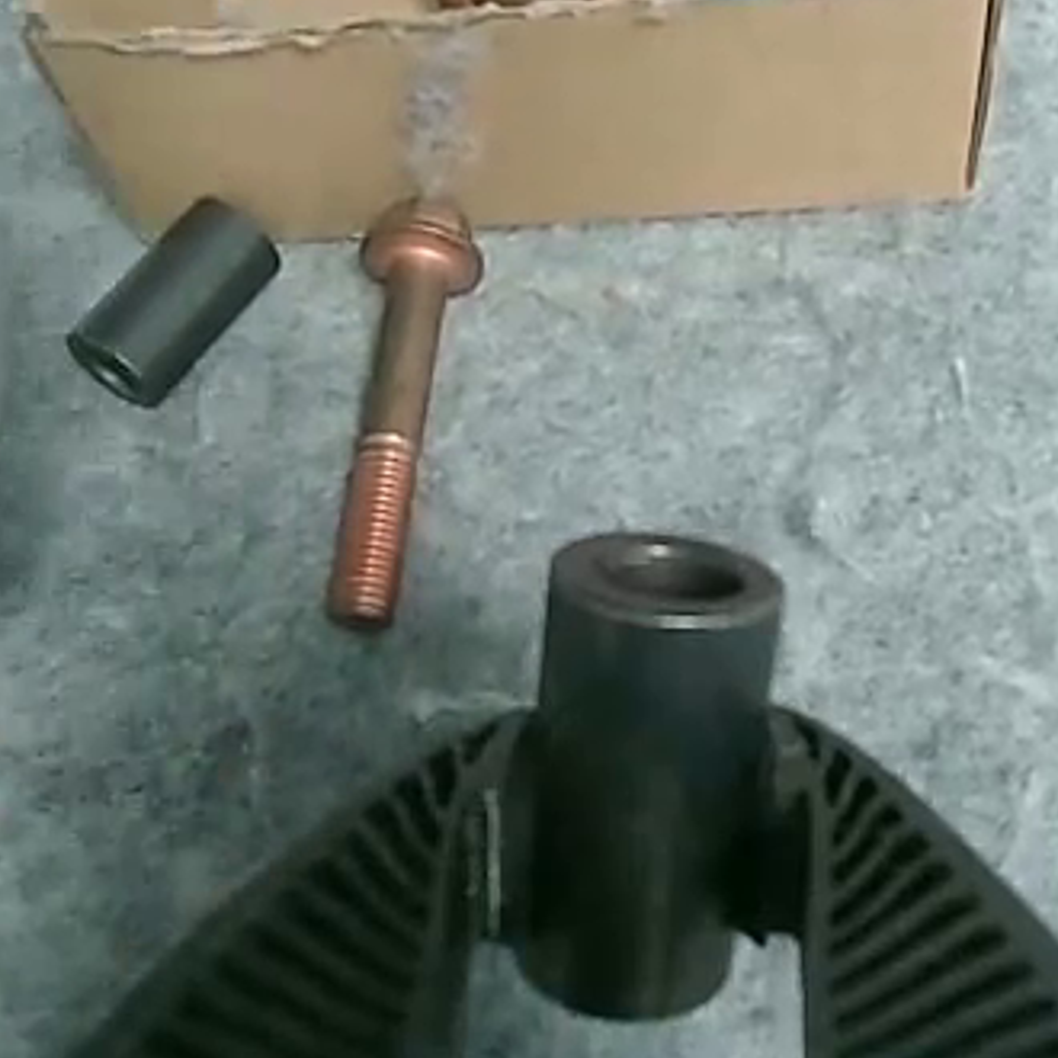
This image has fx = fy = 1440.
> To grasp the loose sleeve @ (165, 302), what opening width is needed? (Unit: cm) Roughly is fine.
2 centimeters
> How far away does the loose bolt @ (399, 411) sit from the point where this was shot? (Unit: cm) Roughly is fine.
23 centimeters
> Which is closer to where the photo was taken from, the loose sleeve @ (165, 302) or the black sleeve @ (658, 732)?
the black sleeve
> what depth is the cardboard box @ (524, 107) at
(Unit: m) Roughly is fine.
0.23 meters
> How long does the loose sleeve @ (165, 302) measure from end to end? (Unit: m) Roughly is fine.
0.04 meters
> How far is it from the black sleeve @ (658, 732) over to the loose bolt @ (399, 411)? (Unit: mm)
136 millimeters
